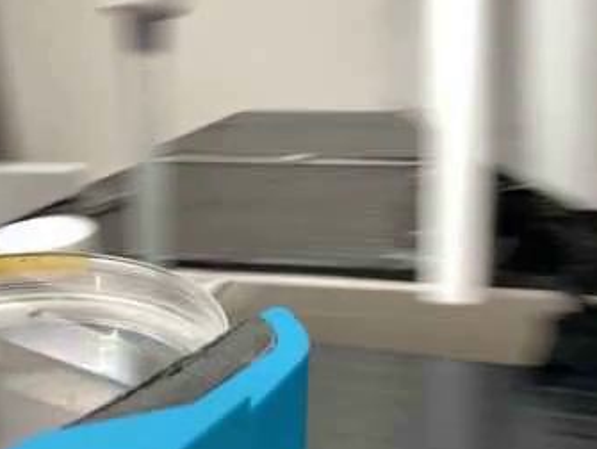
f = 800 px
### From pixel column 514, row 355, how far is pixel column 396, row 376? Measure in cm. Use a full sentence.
A string stretched from pixel column 514, row 355 to pixel column 396, row 376 would measure 4.8 cm.

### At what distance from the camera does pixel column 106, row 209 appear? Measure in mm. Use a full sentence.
Relative to the camera, pixel column 106, row 209 sits at a depth of 492 mm.

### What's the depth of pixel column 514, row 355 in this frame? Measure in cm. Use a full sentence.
Pixel column 514, row 355 lies at roughly 28.8 cm from the camera.

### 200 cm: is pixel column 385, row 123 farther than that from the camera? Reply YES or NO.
NO

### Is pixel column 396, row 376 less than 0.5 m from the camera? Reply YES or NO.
YES

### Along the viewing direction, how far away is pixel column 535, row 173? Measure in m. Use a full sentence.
Along the camera's viewing axis, pixel column 535, row 173 is 0.316 m out.

